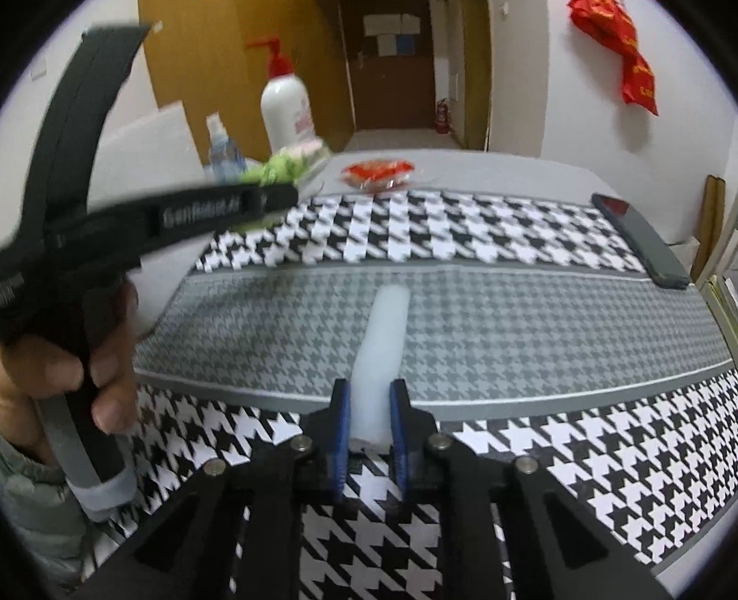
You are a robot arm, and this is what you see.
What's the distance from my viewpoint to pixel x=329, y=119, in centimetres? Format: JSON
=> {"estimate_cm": 221.4}
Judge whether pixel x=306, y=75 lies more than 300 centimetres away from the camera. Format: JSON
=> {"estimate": false}
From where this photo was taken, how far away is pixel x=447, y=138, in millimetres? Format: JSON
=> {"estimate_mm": 2870}
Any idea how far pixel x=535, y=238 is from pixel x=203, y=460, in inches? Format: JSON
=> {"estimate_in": 12.1}
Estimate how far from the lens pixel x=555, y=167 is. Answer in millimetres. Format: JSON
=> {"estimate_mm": 359}
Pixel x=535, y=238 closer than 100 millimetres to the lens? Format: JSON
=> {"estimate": false}
